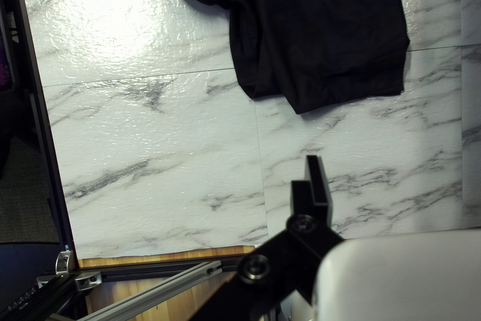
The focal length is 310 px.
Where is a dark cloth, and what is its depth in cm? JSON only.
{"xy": [319, 48], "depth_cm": 44.8}
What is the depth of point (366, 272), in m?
0.07
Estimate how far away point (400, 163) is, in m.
0.48
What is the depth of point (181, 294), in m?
0.52
